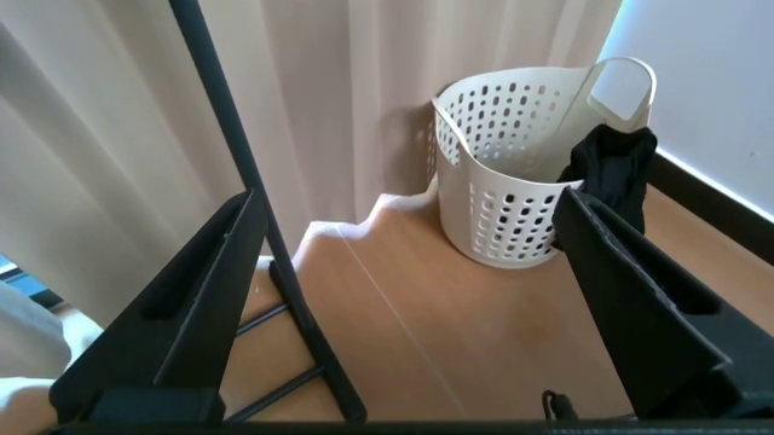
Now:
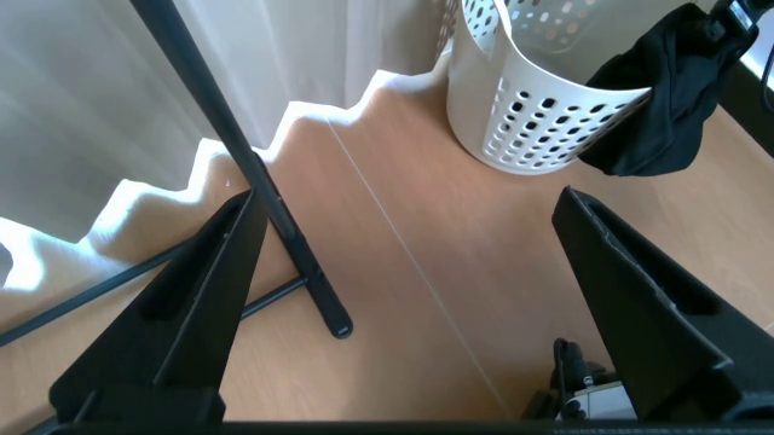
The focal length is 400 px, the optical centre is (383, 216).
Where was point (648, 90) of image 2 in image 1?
[582, 181]
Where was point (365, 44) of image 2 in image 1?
[370, 172]
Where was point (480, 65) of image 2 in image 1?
[456, 177]
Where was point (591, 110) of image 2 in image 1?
[545, 201]
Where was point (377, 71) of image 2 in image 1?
[381, 195]
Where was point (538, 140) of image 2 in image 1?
[513, 232]
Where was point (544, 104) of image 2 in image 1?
[507, 200]
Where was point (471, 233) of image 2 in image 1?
[471, 322]
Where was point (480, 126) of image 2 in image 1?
[466, 227]
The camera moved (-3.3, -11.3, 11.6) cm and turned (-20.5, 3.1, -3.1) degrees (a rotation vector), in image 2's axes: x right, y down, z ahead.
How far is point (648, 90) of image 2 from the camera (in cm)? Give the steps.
In image 1: (582, 181)
Lens distortion: small
With the camera's turn undone = (582, 181) rotated by (20.5, -3.1, 3.1) degrees = (579, 40)
Parallax in x = 579 - 648 = -69 px
Pixels from centre = 579 - 383 = 196 px
Depth = (focal length · move right - pixels from centre · move ahead) / parallax = (400 · (-3.3) - 196 · 11.6) / (-69) = (-1320 - 2273.6) / (-69) = -3593.6 / (-69) = 52.1 cm
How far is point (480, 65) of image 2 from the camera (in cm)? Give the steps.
In image 1: (456, 177)
Lens distortion: small
With the camera's turn undone = (456, 177) rotated by (20.5, -3.1, 3.1) degrees = (446, 26)
Parallax in y = 26 - 65 = -39 px
Pixels from centre = 26 - 216 = -190 px
Depth = (focal length · move down - pixels from centre · move ahead) / parallax = (400 · (-11.3) - (-190) · 11.6) / (-39) = (-4520 - (-2204)) / (-39) = -2316 / (-39) = 59.4 cm
